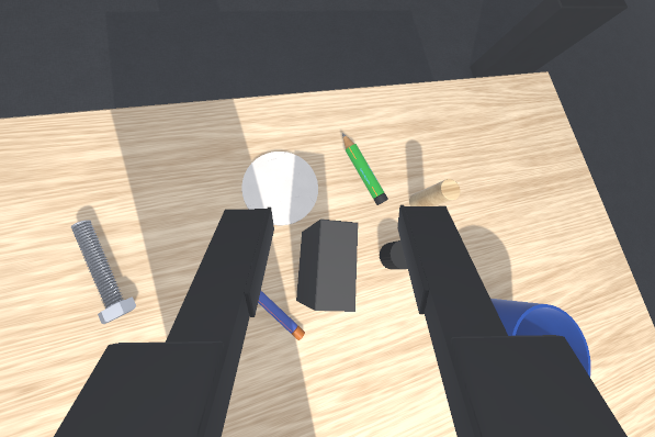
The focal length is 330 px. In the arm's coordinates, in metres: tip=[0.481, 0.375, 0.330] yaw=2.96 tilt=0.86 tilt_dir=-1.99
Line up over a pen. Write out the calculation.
Pen: at (281, 316)
Where the gripper would land if lowered straight down: (271, 254)
Gap right in the image ≈ 0.011 m
Gap up in the image ≈ -0.061 m
Image right, in the arm's axes = (cos(yaw), sin(yaw)) = (cos(2.96), sin(2.96)) = (-0.984, 0.181)
Image up, in the arm's axes = (-sin(yaw), cos(yaw)) = (-0.181, -0.984)
Move = gap right × image right + gap up × image up = 0.011 × (-0.984, 0.181) + (-0.061) × (-0.181, -0.984) = (0.000, 0.062) m
Goal = tip + move = (0.481, 0.375) + (0.000, 0.062) = (0.481, 0.437) m
Distance to move = √(0.000² + 0.062²) = 0.062 m
Lined up before moving (within 0.02 m)? 0.062 ≥ 0.02, so no
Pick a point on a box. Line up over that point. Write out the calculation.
Box: at (328, 266)
Where the gripper would land if lowered straight down: (271, 254)
Gap right in the image ≈ 0.038 m
Gap up in the image ≈ -0.014 m
Image right, in the arm's axes = (cos(yaw), sin(yaw)) = (cos(2.96), sin(2.96)) = (-0.984, 0.181)
Image up, in the arm's axes = (-sin(yaw), cos(yaw)) = (-0.181, -0.984)
Move = gap right × image right + gap up × image up = 0.038 × (-0.984, 0.181) + (-0.014) × (-0.181, -0.984) = (-0.035, 0.021) m
Goal = tip + move = (0.481, 0.375) + (-0.035, 0.021) = (0.446, 0.396) m
Distance to move = √((-0.035)² + 0.021²) = 0.041 m
Lined up before moving (within 0.02 m)? 0.041 ≥ 0.02, so no
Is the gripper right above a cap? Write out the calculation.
Cap: at (393, 256)
Where the gripper would land if lowered straight down: (271, 254)
Gap right in the image ≈ 0.127 m
Gap up in the image ≈ -0.004 m
Image right, in the arm's axes = (cos(yaw), sin(yaw)) = (cos(2.96), sin(2.96)) = (-0.984, 0.181)
Image up, in the arm's axes = (-sin(yaw), cos(yaw)) = (-0.181, -0.984)
Move = gap right × image right + gap up × image up = 0.127 × (-0.984, 0.181) + (-0.004) × (-0.181, -0.984) = (-0.124, 0.027) m
Goal = tip + move = (0.481, 0.375) + (-0.124, 0.027) = (0.357, 0.402) m
Distance to move = √((-0.124)² + 0.027²) = 0.127 m
Lined up (within 0.02 m)? 0.127 ≥ 0.02, so no
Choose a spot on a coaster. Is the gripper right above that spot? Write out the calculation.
Coaster: at (281, 187)
Where the gripper would land if lowered straight down: (271, 254)
Gap right in the image ≈ 0.008 m
Gap up in the image ≈ 0.074 m
Image right, in the arm's axes = (cos(yaw), sin(yaw)) = (cos(2.96), sin(2.96)) = (-0.984, 0.181)
Image up, in the arm's axes = (-sin(yaw), cos(yaw)) = (-0.181, -0.984)
Move = gap right × image right + gap up × image up = 0.008 × (-0.984, 0.181) + 0.074 × (-0.181, -0.984) = (-0.021, -0.071) m
Goal = tip + move = (0.481, 0.375) + (-0.021, -0.071) = (0.460, 0.304) m
Distance to move = √((-0.021)² + (-0.071)²) = 0.074 m
Lined up (within 0.02 m)? 0.074 ≥ 0.02, so no
